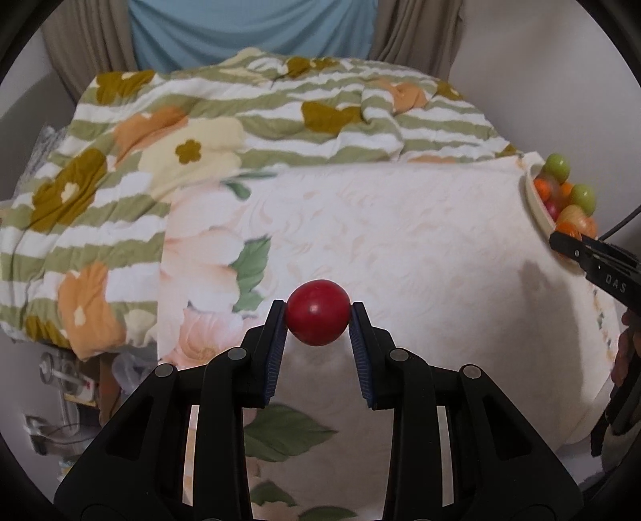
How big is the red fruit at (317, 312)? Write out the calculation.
Real size ≈ 3.2 cm
Endpoints: (294, 335), (342, 288)
Apparent size = √((342 - 294)² + (335 - 288)²) = 67 px
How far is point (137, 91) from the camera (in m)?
0.517
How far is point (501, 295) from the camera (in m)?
0.198
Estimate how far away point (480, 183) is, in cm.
27.8
